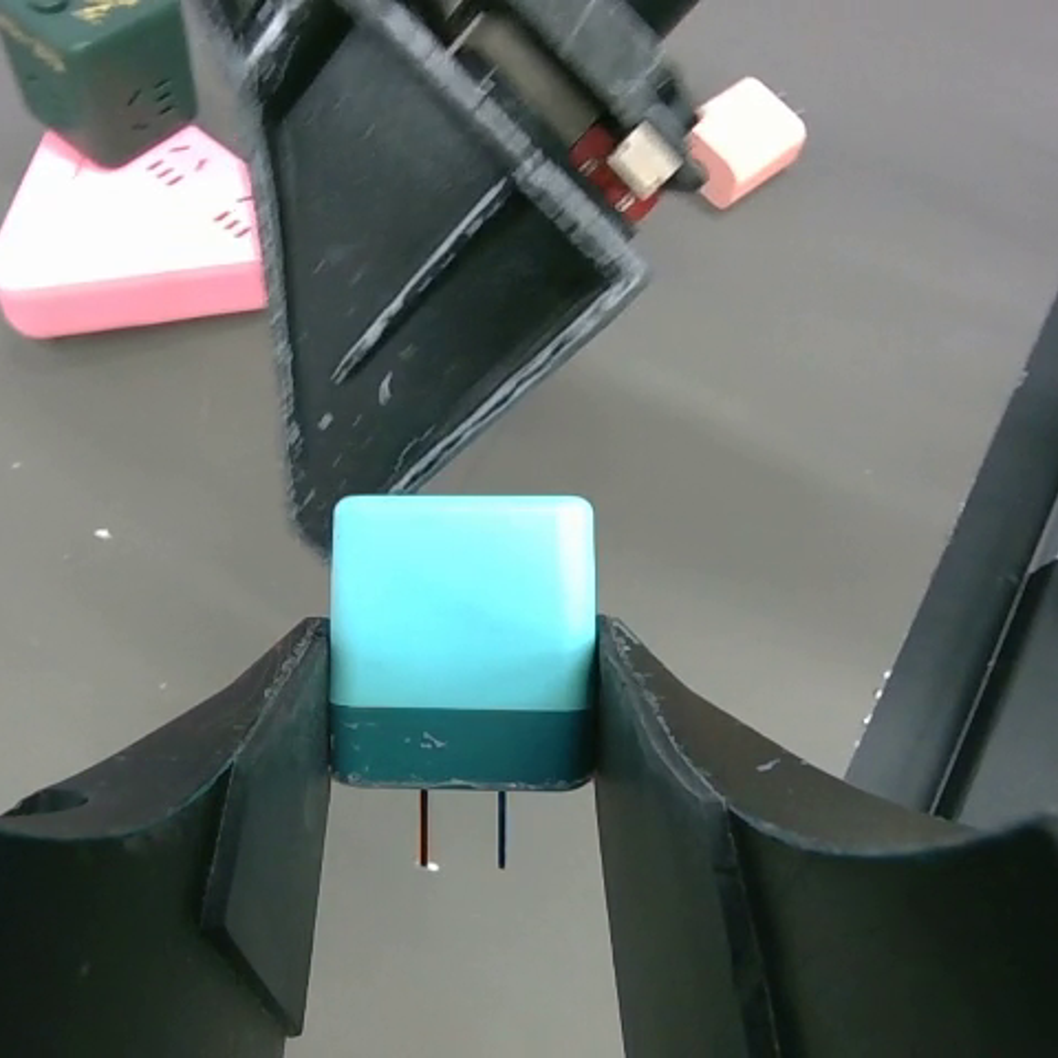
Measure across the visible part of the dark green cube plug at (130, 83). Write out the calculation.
True span: about 6.8 cm
Endpoints: (18, 83), (192, 83)
Span in the image = 192 - 18 = 174 px
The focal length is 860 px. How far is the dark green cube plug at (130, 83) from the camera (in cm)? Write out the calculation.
Distance from the camera = focal length * true span / span in the image = 860 * 6.8 / 174 = 33.6 cm
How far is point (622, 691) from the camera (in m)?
0.111
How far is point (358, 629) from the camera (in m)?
0.130
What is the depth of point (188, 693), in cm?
33.5
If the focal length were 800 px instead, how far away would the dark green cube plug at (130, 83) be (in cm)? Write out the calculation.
Distance from the camera = focal length * true span / span in the image = 800 * 6.8 / 174 = 31.3 cm
